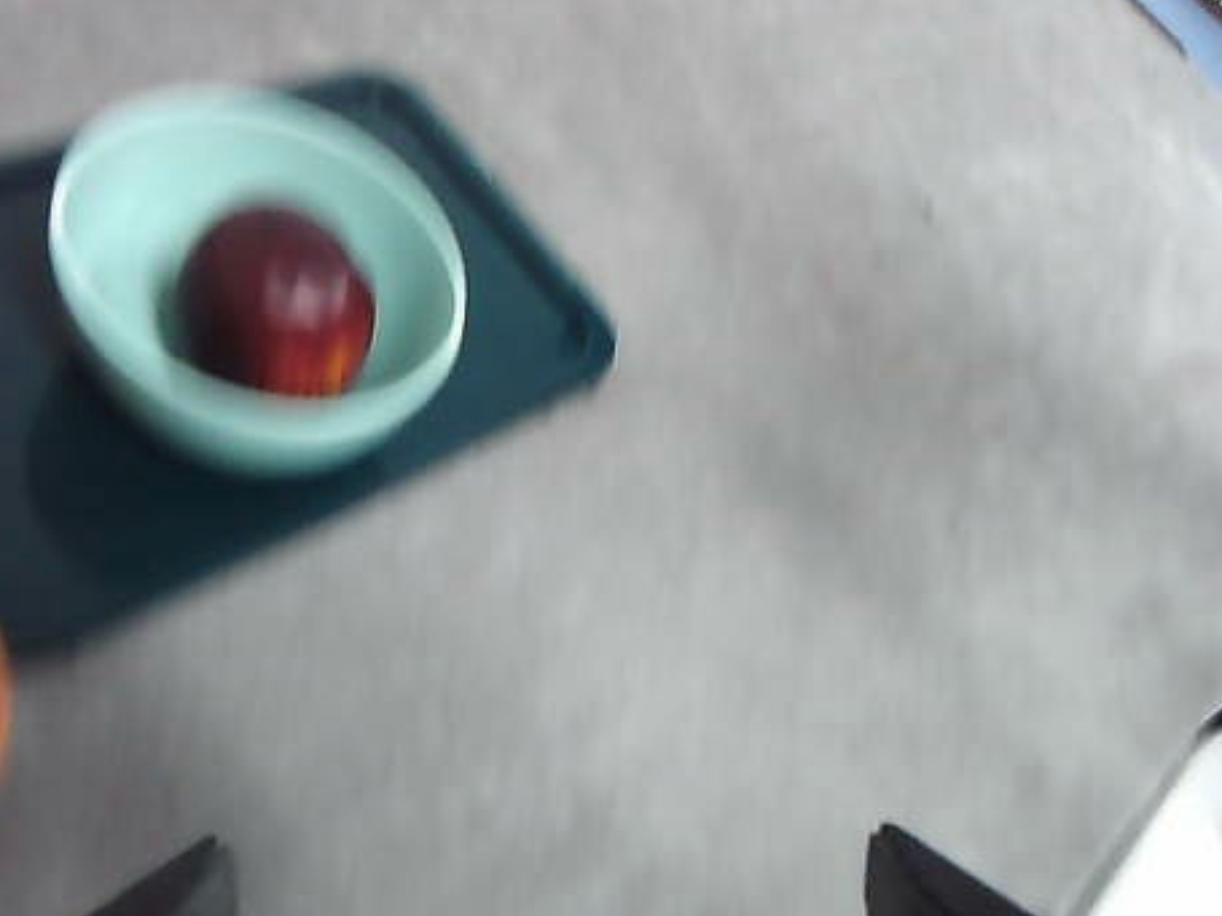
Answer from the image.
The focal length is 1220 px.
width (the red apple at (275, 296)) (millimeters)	57
